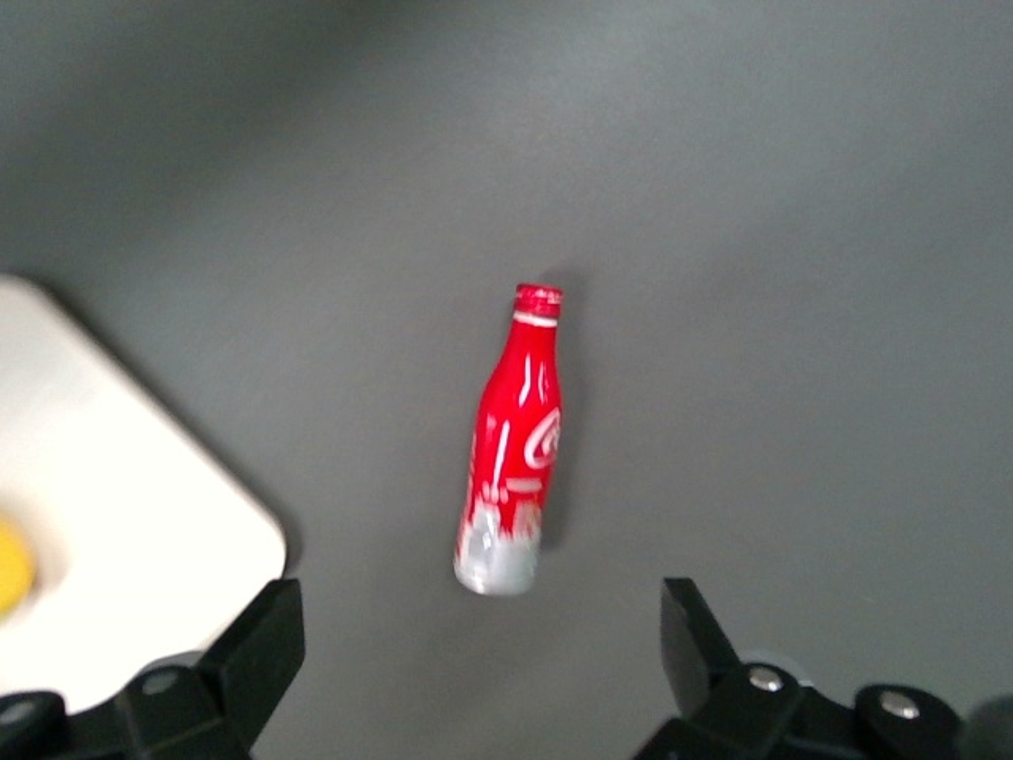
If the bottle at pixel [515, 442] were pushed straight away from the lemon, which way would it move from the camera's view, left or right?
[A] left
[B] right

B

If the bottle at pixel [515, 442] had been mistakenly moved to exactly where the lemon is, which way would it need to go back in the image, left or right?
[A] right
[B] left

A

